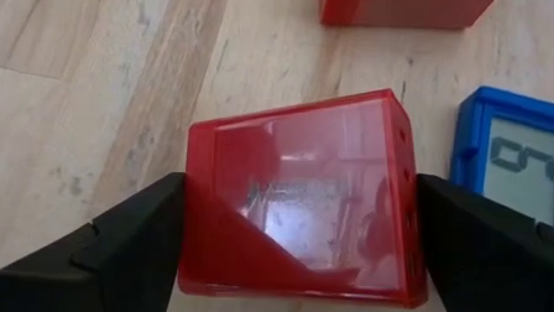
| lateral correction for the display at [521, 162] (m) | right by 0.068 |
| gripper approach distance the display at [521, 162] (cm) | 1.1 |
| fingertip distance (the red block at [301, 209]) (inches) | 0.8 |
